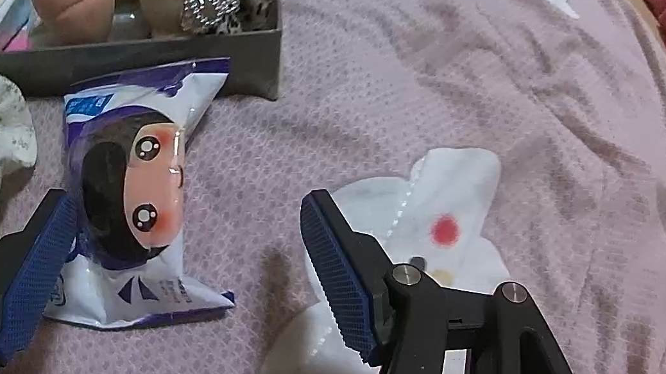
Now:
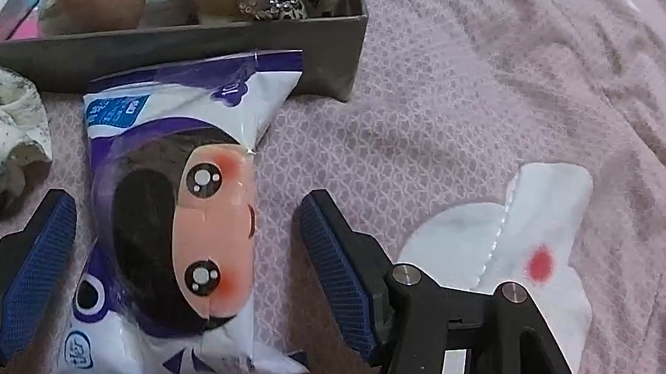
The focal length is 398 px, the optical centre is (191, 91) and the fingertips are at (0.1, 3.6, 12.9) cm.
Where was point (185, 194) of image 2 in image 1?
[134, 158]
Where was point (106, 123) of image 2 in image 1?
[80, 113]
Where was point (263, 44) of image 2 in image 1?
[200, 54]
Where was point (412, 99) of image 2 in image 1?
[325, 96]
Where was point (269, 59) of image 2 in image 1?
[203, 64]
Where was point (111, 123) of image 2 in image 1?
[84, 113]
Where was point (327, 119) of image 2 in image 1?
[254, 112]
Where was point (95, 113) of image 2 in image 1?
[72, 107]
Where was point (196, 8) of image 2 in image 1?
[151, 27]
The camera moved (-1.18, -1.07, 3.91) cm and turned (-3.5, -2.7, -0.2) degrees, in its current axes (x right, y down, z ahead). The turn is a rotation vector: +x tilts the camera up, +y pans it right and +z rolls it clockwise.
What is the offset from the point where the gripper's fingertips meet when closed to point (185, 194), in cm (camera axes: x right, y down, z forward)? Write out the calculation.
Same point in image 1: (134, 158)
Lens distortion: small
With the camera's turn undone = (134, 158) rotated by (3.5, 2.7, 0.2) degrees = (153, 133)
Disparity in y = 133 − 194 = -61 px
Pixels from centre = 133 − 91 = 42 px
Depth = (focal length × move down − pixels from centre × move ahead) / disparity = (398 × (-1.07) − 42 × 3.91) / (-61) = (-425.86 − 164.22) / (-61) = -590.08 / (-61) = 9.7 cm
Right of the camera = (x − centre x) × depth / focal length = (185 − 191) × 9.7 / 398 = -0.1 cm
Down from the camera = (y − centre y) × depth / focal length = (194 − 91) × 9.7 / 398 = 2.5 cm
Offset = (right, down, depth) − fingertips = (-0.1, 2.5, 9.7) − (0.1, 3.6, 12.9) = (-0.2, -1.1, -3.2) cm
Between the fingers? no
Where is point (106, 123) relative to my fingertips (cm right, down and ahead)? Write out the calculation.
Same point in image 1: (80, 113)
Lens distortion: small
With the camera's turn undone = (80, 113) rotated by (3.5, 2.7, 0.2) degrees = (100, 88)
Disparity in y = 88 − 123 = -35 px
Pixels from centre = 88 − 91 = -3 px
Depth = (focal length × move down − pixels from centre × move ahead) / disparity = (398 × (-1.07) − (-3) × 3.91) / (-35) = (-425.86 − (-11.73)) / (-35) = -414.13 / (-35) = 11.8 cm
Right of the camera = (x − centre x) × depth / focal length = (106 − 191) × 11.8 / 398 = -2.5 cm
Down from the camera = (y − centre y) × depth / focal length = (123 − 91) × 11.8 / 398 = 0.9 cm
Offset = (right, down, depth) − fingertips = (-2.5, 0.9, 11.8) − (0.1, 3.6, 12.9) = (-2.6, -2.7, -1.1) cm
Between the fingers? no
